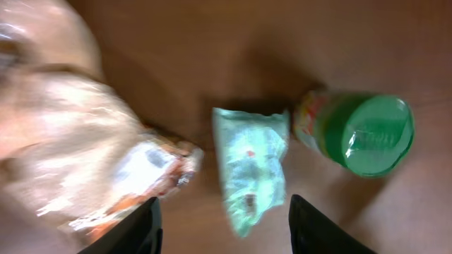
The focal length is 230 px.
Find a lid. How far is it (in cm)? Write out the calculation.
Location: (369, 137)
Endpoints: (325, 136), (413, 136)
Span in pixels = 413 - 325 = 88 px
Real span ≈ 7.0 cm
Distance = focal length × real span / span in pixels = 230 × 7.0 / 88 = 18.3 cm
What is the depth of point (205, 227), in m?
0.263
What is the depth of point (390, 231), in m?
0.320
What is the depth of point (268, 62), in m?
0.234
